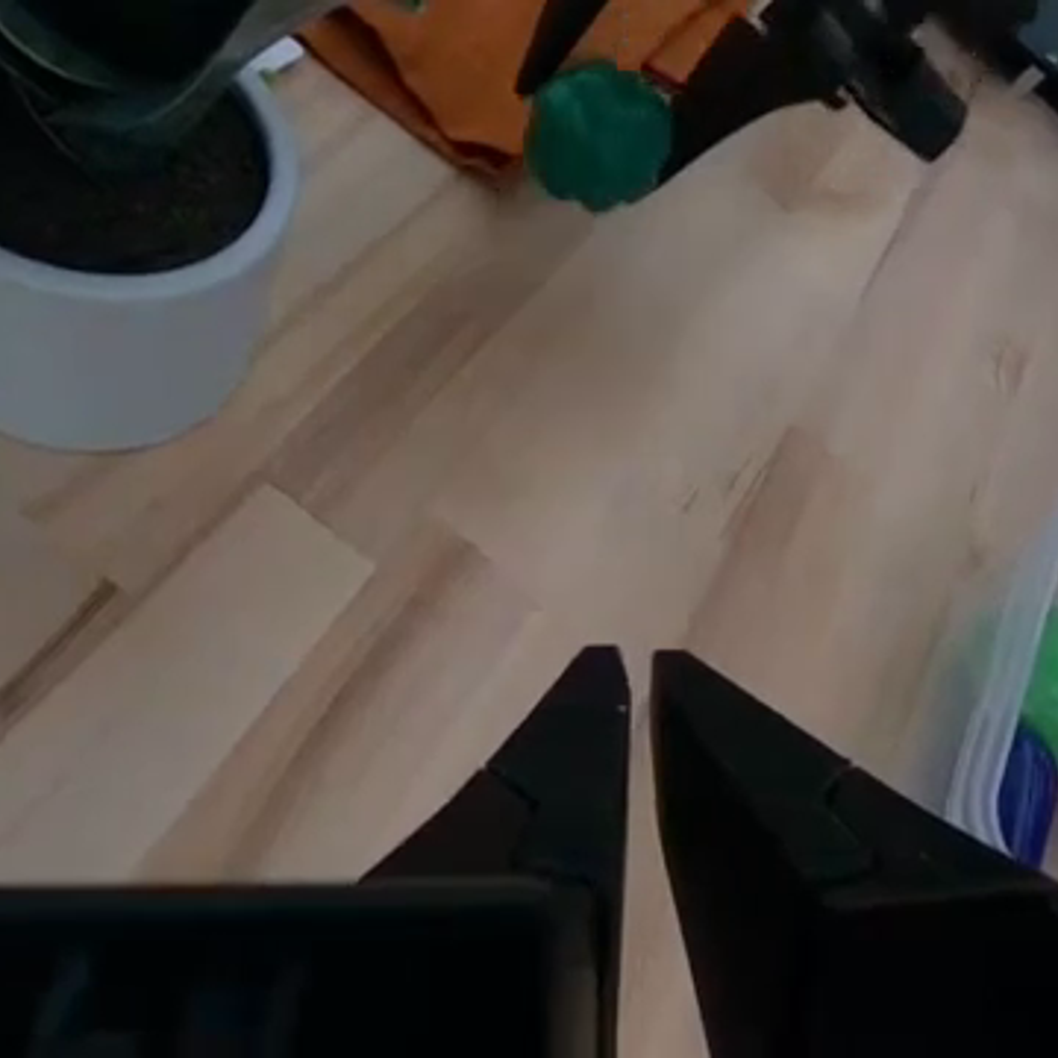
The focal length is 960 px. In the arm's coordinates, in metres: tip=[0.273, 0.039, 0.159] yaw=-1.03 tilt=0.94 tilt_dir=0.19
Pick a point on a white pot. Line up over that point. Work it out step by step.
White pot: pixel (92, 362)
Where the gripper would land: (313, 907)
Offset right in the image ~ -0.079 m
Offset up in the image ~ 0.108 m
Image right, in the arm's axes = (cos(yaw), sin(yaw)) = (cos(-1.03), sin(-1.03)) = (0.515, -0.857)
Image up, in the arm's axes = (-sin(yaw), cos(yaw)) = (0.857, 0.515)
Move = offset right * image right + offset up * image up = -0.079 * (0.515, -0.857) + 0.108 * (0.857, 0.515) = (0.052, 0.123) m
New position = tip + move = (0.273, 0.039) + (0.052, 0.123) = (0.325, 0.162) m
Distance to move = sqrt(0.052**2 + 0.123**2) = 0.134 m
Lined up before moving (within 0.02 m)? 0.134 >= 0.02, so no
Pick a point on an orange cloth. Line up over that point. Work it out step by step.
Orange cloth: pixel (433, 60)
Where the gripper would land: (313, 907)
Offset right in the image ~ 0.000 m
Offset up in the image ~ 0.305 m
Image right, in the arm's axes = (cos(yaw), sin(yaw)) = (cos(-1.03), sin(-1.03)) = (0.515, -0.857)
Image up, in the arm's axes = (-sin(yaw), cos(yaw)) = (0.857, 0.515)
Move = offset right * image right + offset up * image up = 0.000 * (0.515, -0.857) + 0.305 * (0.857, 0.515) = (0.261, 0.157) m
New position = tip + move = (0.273, 0.039) + (0.261, 0.157) = (0.534, 0.196) m
Distance to move = sqrt(0.261**2 + 0.157**2) = 0.305 m
Lined up before moving (within 0.02 m)? 0.305 >= 0.02, so no
